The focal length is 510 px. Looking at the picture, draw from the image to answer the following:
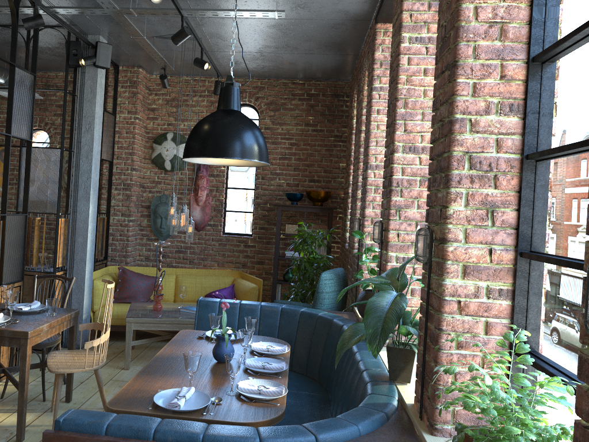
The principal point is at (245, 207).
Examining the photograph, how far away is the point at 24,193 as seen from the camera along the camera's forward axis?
456 cm

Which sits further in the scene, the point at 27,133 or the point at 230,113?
the point at 27,133

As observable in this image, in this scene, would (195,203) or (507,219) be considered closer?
(507,219)

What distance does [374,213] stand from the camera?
13.9ft

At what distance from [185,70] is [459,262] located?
535cm

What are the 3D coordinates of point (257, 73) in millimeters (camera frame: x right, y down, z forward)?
(137, -1720, 6485)

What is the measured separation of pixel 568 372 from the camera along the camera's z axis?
4.89 ft

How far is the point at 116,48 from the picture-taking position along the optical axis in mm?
5780

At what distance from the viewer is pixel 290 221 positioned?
6.63m

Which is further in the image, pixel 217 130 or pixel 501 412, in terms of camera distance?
pixel 217 130

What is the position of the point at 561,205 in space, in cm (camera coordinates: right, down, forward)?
(99, -1, 159)

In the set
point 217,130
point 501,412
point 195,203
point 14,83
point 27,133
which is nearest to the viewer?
point 501,412

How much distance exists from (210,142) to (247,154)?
0.22m

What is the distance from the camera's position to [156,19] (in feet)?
15.7

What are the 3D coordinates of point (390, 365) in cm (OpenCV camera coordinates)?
(68, 74, 239)

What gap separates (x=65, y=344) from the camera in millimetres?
5371

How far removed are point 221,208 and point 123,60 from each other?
2.23 meters

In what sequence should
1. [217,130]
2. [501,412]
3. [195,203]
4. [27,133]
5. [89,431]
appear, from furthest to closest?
1. [195,203]
2. [27,133]
3. [217,130]
4. [89,431]
5. [501,412]

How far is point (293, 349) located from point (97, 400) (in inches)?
63.2

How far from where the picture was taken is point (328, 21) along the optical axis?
15.0 ft

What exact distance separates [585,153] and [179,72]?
5.77m

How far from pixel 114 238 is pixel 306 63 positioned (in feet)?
10.6

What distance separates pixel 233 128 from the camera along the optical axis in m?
2.81
